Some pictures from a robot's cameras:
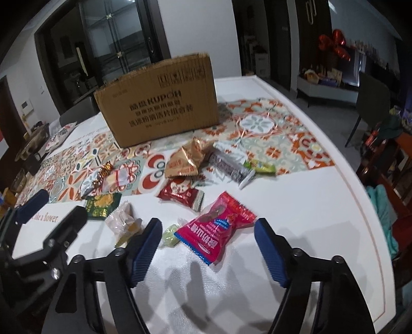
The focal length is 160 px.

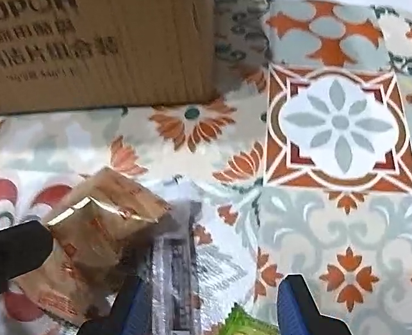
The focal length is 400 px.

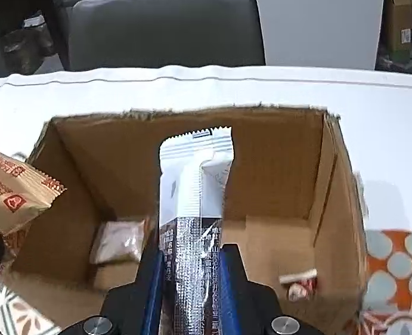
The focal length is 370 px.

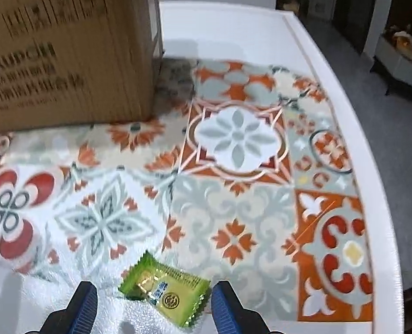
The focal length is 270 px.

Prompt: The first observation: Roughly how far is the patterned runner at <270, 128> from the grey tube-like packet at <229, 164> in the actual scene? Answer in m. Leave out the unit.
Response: 0.148

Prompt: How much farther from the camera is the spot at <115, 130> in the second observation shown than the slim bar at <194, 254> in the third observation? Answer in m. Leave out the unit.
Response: 0.133

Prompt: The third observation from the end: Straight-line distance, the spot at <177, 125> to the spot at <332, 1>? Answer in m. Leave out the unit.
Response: 0.190

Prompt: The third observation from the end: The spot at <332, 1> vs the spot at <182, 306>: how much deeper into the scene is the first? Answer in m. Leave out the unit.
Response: 0.148

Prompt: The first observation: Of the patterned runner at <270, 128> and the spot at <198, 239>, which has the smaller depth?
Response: spot at <198, 239>

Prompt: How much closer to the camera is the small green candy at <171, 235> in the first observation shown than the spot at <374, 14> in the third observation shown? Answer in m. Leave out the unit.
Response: 1.016

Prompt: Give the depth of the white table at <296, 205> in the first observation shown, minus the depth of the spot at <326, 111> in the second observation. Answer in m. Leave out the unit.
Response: -0.059

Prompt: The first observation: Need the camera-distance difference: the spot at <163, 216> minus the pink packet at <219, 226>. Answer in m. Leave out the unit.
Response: 0.051

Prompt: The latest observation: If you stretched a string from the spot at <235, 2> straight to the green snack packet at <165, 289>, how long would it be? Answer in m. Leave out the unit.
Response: 1.387

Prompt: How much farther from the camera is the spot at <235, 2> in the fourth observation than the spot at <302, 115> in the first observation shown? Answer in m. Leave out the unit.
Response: 0.851

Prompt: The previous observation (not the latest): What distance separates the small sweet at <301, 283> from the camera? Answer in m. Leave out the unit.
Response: 0.318

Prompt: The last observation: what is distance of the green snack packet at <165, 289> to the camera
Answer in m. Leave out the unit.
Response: 0.138

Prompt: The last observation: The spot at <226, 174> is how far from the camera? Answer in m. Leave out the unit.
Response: 0.209

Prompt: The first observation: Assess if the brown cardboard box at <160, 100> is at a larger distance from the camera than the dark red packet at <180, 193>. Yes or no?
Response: yes

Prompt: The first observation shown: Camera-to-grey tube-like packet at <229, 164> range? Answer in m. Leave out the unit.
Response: 0.224

